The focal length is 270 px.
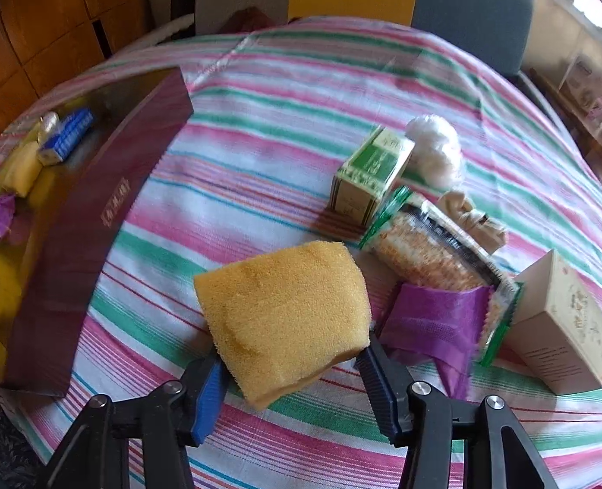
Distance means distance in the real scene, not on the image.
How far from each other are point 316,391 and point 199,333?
2.64 inches

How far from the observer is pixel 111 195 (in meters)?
0.142

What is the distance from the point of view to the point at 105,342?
118 millimetres

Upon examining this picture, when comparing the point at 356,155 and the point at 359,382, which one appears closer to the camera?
the point at 359,382

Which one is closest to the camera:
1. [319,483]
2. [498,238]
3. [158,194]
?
[319,483]

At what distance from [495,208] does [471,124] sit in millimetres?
127

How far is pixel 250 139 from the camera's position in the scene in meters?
0.200

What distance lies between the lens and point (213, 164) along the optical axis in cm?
18.5

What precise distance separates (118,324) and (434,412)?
161 mm

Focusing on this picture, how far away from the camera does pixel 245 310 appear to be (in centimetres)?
9.9

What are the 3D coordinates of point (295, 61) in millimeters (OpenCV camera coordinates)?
(-5, -236, 281)

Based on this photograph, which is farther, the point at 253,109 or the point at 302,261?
the point at 253,109

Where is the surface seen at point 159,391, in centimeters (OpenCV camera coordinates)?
(-4.4, 4.5, 6.4)

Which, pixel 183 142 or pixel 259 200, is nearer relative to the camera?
pixel 259 200

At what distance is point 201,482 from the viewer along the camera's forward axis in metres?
0.085

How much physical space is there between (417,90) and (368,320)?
0.288 meters

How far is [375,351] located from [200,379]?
6.5 cm

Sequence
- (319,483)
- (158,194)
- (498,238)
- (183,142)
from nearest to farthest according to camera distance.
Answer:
(319,483) < (498,238) < (158,194) < (183,142)

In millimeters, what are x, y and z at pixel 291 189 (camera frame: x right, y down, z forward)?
(-6, -37, 176)

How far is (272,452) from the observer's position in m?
0.098

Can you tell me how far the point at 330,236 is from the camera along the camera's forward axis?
159 mm

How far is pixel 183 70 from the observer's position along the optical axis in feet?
0.939

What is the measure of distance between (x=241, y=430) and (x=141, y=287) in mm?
98
